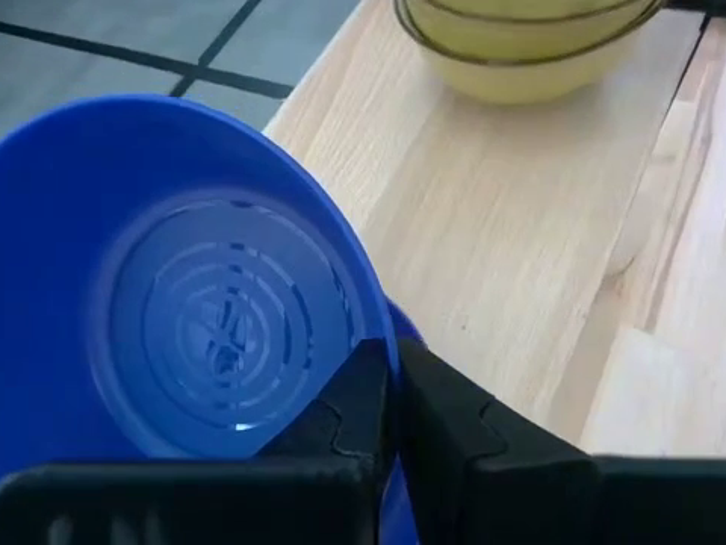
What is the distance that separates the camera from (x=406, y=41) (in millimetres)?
303

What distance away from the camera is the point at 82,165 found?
122 millimetres

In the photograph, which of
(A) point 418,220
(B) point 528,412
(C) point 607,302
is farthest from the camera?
(C) point 607,302

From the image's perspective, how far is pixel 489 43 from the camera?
0.213 metres

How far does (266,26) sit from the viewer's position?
81.98 inches

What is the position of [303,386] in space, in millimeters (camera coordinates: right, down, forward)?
(-17, 32, 138)

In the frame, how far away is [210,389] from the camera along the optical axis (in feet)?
0.472

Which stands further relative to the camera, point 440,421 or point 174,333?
point 174,333

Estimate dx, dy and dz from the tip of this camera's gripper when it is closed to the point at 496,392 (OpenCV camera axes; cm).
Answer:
(4.7, 2.7, 8.6)

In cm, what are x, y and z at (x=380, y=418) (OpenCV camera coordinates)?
(0.2, 2.1, 7.0)

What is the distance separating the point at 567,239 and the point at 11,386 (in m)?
0.212

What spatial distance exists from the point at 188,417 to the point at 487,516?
11.3 centimetres

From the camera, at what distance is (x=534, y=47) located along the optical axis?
0.209 metres

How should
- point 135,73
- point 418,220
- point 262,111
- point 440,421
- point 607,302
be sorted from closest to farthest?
1. point 440,421
2. point 418,220
3. point 607,302
4. point 262,111
5. point 135,73

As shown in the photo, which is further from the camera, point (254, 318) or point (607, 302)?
point (607, 302)

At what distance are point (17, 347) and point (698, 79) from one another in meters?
0.522

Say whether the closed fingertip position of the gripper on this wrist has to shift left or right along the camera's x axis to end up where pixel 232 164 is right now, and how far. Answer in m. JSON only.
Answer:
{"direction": "left", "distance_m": 0.040}

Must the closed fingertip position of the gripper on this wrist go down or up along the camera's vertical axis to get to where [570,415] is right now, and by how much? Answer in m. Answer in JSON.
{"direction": "down", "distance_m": 0.074}

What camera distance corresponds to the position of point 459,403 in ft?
0.242

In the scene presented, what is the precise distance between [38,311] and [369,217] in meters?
0.152

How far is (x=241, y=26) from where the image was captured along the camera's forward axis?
6.953 feet

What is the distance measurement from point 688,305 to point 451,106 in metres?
0.222

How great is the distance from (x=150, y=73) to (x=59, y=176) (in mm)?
2260

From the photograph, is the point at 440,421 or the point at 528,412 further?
the point at 528,412

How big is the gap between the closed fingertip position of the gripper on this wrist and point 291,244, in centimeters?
4.6

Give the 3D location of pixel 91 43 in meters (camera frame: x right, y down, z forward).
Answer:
(-1.293, -1.091, 2.280)

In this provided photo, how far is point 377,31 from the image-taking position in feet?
1.028
